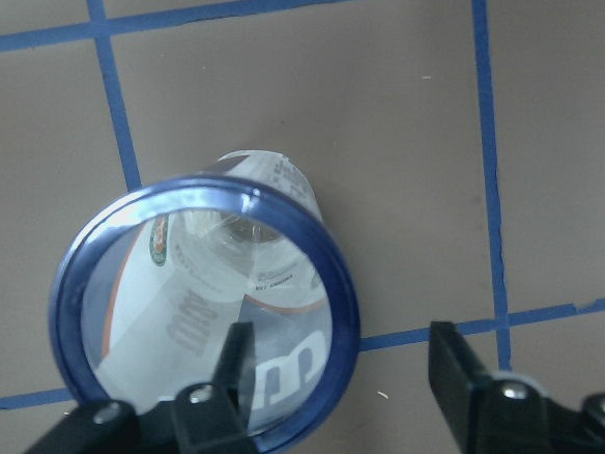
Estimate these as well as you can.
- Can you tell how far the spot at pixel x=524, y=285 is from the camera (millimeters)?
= 346
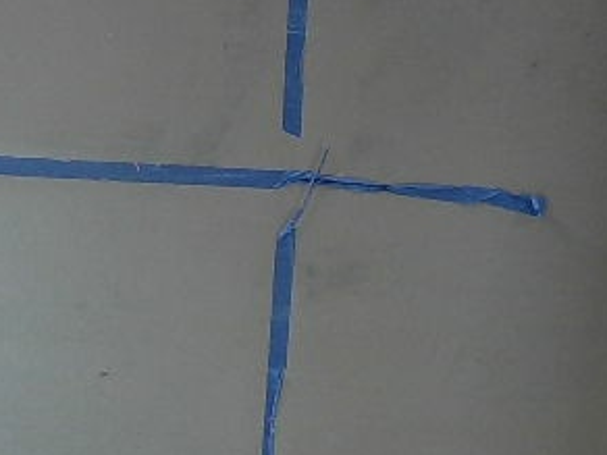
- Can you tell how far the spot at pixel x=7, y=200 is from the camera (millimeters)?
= 495
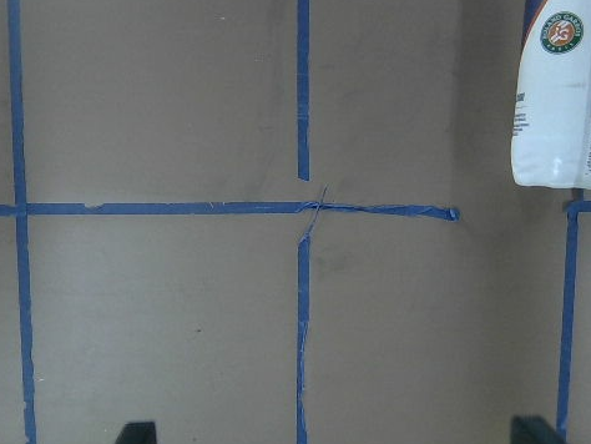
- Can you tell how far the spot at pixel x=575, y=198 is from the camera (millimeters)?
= 511
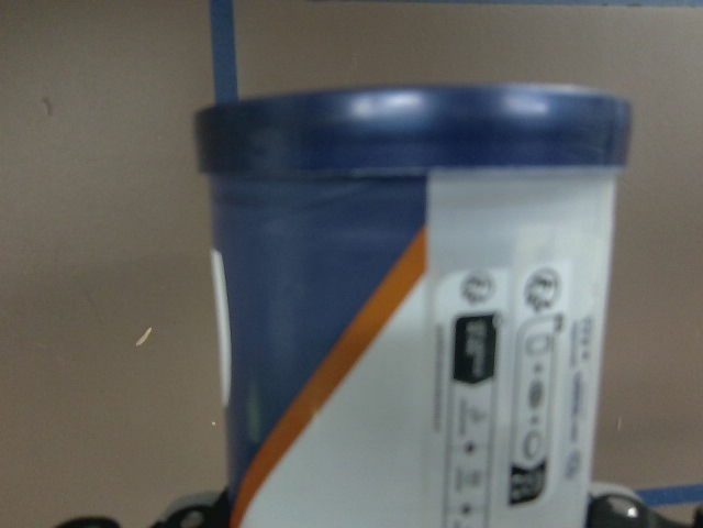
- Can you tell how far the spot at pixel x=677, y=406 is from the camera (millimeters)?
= 256
